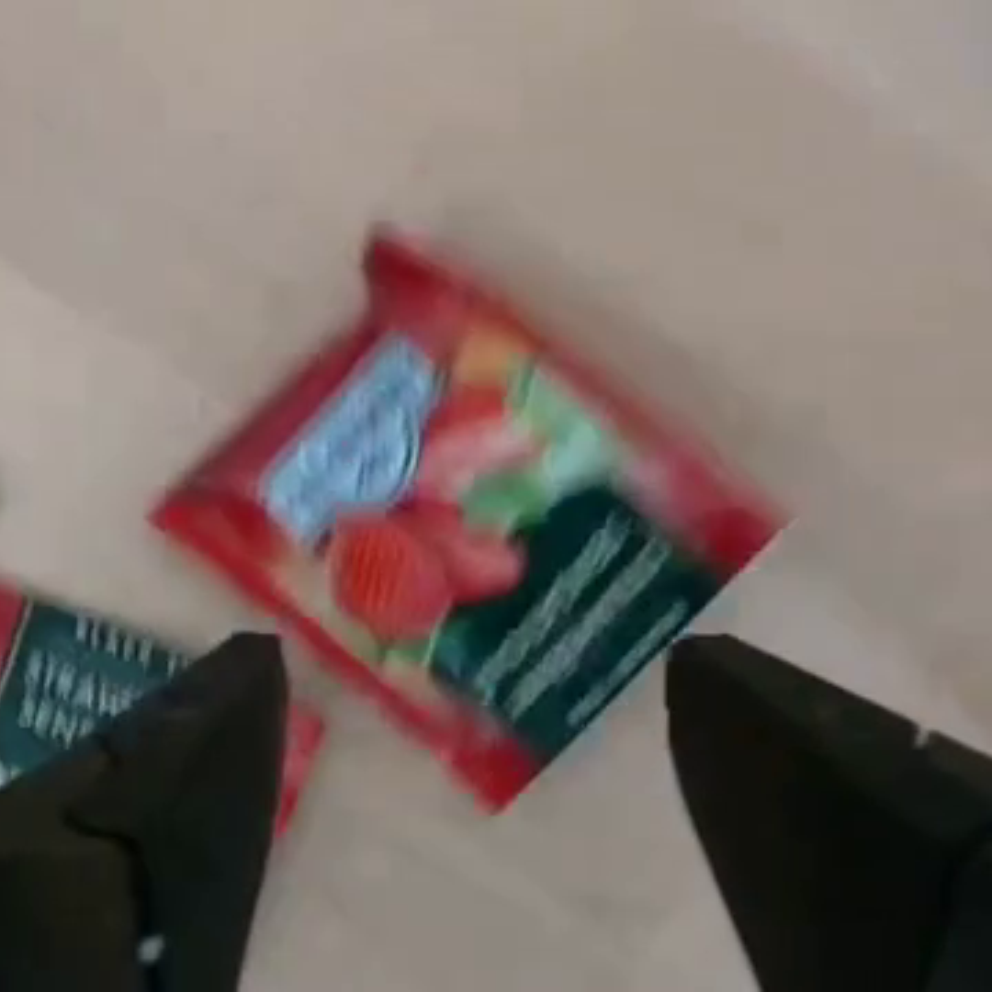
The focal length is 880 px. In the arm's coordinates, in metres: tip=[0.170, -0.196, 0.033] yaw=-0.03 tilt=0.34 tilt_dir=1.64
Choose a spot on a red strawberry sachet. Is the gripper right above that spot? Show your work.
Red strawberry sachet: at (467, 585)
Spot straight below the gripper: (460, 598)
Error right in the picture ≈ 0.001 m
Error up in the picture ≈ 0.003 m
Picture right, in the arm's axes = (cos(yaw), sin(yaw)) = (cos(-0.03), sin(-0.03)) = (1.000, -0.030)
Picture up, in the arm's axes = (-sin(yaw), cos(yaw)) = (0.030, 1.000)
Move = error right × picture right + error up × picture up = 0.001 × (1.000, -0.030) + 0.003 × (0.030, 1.000) = (0.001, 0.003) m
Goal = tip + move = (0.170, -0.196) + (0.001, 0.003) = (0.171, -0.193) m
Length of the move = √(0.001² + 0.003²) = 0.003 m
Lined up (within 0.02 m)? 0.003 < 0.02, so yes
